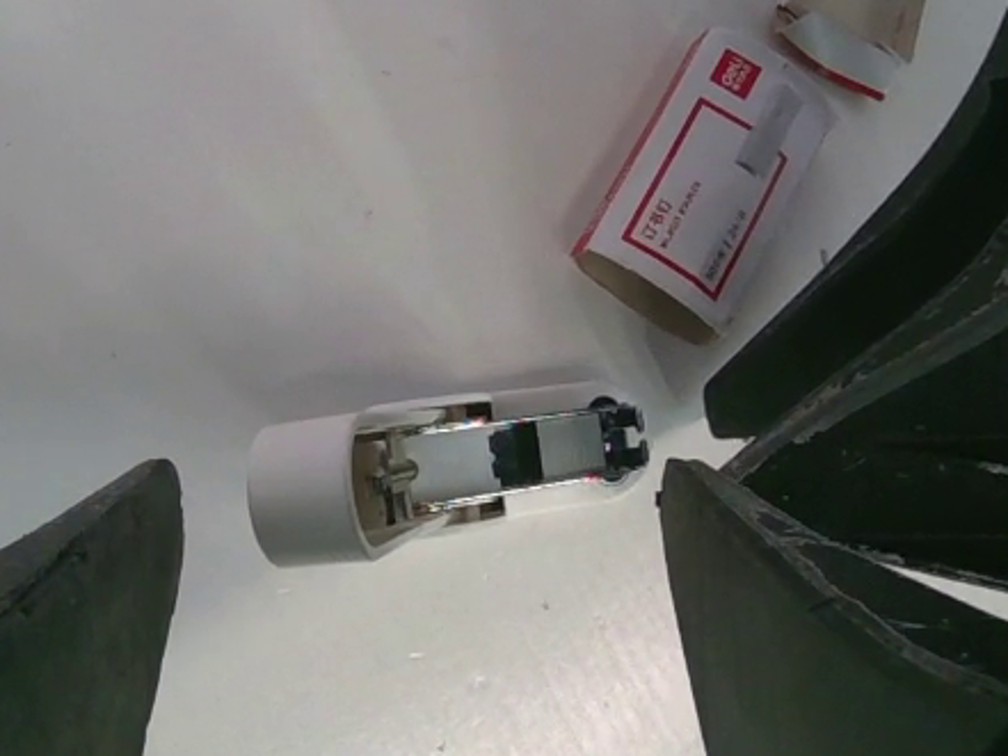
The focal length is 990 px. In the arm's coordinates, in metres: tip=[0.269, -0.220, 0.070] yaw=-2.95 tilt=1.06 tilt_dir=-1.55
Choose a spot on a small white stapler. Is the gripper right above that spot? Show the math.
Small white stapler: at (453, 478)
Where the gripper would land: (368, 492)
Gap right in the picture ≈ 0.020 m
Gap up in the picture ≈ 0.003 m
Picture right, in the arm's axes = (cos(yaw), sin(yaw)) = (cos(-2.95), sin(-2.95)) = (-0.982, -0.190)
Picture up, in the arm's axes = (-sin(yaw), cos(yaw)) = (0.190, -0.982)
Move = gap right × picture right + gap up × picture up = 0.020 × (-0.982, -0.190) + 0.003 × (0.190, -0.982) = (-0.019, -0.007) m
New position = tip + move = (0.269, -0.220) + (-0.019, -0.007) = (0.250, -0.227) m
Length of the move = √((-0.019)² + (-0.007)²) = 0.02025 m
Lined up (within 0.02 m)? 0.02025 ≥ 0.02, so no
